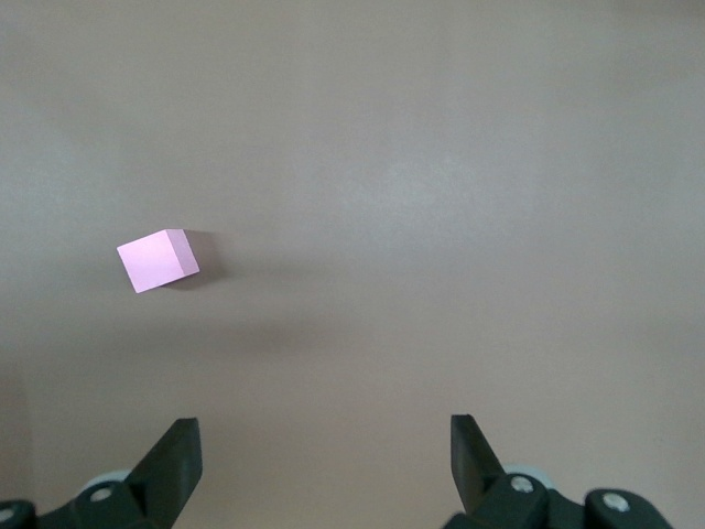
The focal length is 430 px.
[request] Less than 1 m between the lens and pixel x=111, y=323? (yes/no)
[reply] yes
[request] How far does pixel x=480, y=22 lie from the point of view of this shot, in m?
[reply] Looks like 0.542 m.
